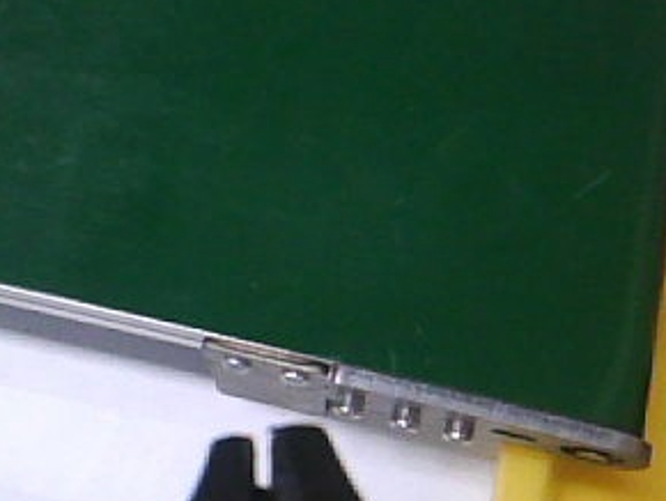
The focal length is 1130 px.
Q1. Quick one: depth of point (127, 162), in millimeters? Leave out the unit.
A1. 298

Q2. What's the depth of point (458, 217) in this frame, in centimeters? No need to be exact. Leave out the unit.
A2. 30

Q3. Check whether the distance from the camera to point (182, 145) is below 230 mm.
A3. no

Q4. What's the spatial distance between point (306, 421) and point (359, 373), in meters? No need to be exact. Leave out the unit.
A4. 0.07

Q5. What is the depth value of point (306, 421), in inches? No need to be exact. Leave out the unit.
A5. 14

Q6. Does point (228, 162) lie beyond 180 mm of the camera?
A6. yes

